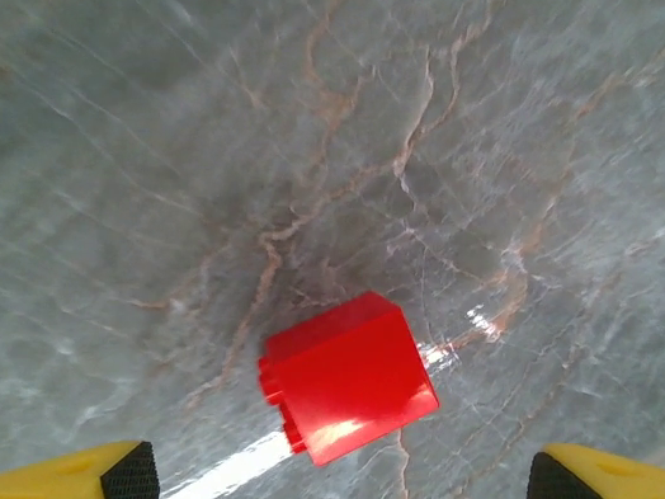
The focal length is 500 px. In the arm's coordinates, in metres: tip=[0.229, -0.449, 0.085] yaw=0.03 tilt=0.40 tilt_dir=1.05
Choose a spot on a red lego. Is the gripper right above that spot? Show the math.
Red lego: pixel (344, 375)
Going straight down, the gripper lands at: (312, 397)
Error right in the picture ≈ 0.009 m
Error up in the picture ≈ 0.006 m
Picture right, in the arm's axes = (cos(yaw), sin(yaw)) = (cos(0.03), sin(0.03)) = (1.000, 0.030)
Picture up, in the arm's axes = (-sin(yaw), cos(yaw)) = (-0.030, 1.000)
Move = error right × picture right + error up × picture up = 0.009 × (1.000, 0.030) + 0.006 × (-0.030, 1.000) = (0.009, 0.006) m
Goal = tip + move = (0.229, -0.449) + (0.009, 0.006) = (0.238, -0.443) m
Length of the move = √(0.009² + 0.006²) = 0.011 m
Lined up (within 0.02 m)? 0.011 < 0.02, so yes
